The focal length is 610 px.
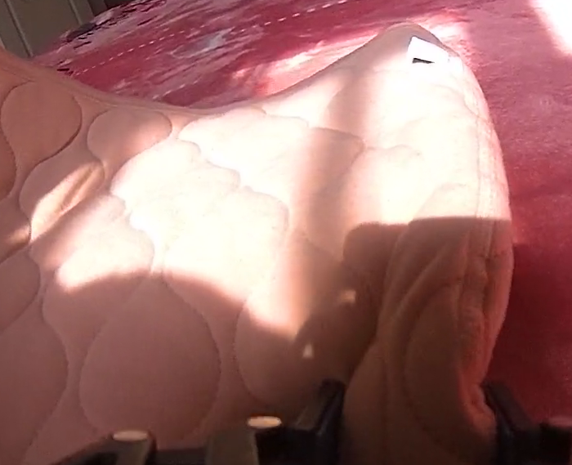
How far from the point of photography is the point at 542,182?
26.3 centimetres

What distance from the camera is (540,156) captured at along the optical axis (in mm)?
281

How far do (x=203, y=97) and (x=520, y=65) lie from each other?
263 mm

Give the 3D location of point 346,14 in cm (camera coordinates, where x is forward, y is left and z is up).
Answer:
(57.1, -5.3, 21.4)

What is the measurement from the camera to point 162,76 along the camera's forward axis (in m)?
0.62

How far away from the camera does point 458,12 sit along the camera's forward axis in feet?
1.59

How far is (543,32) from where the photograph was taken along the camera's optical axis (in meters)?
0.40

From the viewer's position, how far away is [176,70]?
0.62 m

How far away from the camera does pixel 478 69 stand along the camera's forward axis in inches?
15.04

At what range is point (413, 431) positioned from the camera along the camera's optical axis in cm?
11.5

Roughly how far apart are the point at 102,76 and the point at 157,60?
0.325ft

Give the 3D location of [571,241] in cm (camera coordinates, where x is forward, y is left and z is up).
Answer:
(22.2, -11.2, -0.3)

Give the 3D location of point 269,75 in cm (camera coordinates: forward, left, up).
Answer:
(49.3, 1.7, 12.8)

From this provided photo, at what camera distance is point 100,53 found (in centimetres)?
91.3
